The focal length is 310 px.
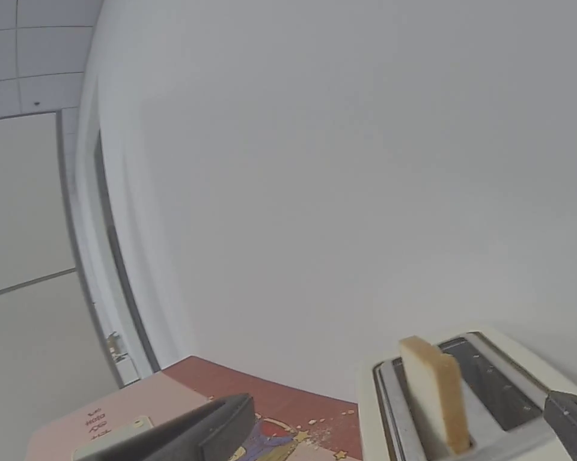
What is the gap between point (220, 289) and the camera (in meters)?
0.701

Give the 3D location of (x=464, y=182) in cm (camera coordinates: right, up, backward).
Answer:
(17.2, 5.0, -27.5)

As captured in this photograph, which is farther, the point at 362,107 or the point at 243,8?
the point at 243,8

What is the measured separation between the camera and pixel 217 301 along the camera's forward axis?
0.727 m

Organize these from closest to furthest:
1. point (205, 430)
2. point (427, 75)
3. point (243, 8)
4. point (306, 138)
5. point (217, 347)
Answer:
point (205, 430) < point (427, 75) < point (306, 138) < point (243, 8) < point (217, 347)

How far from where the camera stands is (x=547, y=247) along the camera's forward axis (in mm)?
221

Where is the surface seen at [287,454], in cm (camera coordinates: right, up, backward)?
(-2.2, -31.5, -39.7)

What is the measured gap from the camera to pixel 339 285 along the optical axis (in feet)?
1.424

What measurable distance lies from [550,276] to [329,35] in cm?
38.8

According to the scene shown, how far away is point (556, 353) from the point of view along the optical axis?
0.735ft

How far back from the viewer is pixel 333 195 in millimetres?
410

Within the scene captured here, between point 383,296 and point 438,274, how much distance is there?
8.7 cm

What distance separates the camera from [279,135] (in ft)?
1.530

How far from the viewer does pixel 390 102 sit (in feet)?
1.060

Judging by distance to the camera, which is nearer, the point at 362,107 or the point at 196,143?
the point at 362,107

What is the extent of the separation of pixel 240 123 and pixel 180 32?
0.348 metres

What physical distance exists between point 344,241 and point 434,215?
0.134 m

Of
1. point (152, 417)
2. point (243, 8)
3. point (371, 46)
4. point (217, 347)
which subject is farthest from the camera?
point (217, 347)

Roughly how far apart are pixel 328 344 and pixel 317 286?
0.322 feet

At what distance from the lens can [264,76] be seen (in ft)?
1.549

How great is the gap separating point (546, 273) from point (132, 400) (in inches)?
37.70

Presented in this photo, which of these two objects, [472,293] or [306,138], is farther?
[306,138]

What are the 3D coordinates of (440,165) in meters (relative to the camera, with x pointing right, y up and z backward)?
(0.153, 0.069, -0.292)
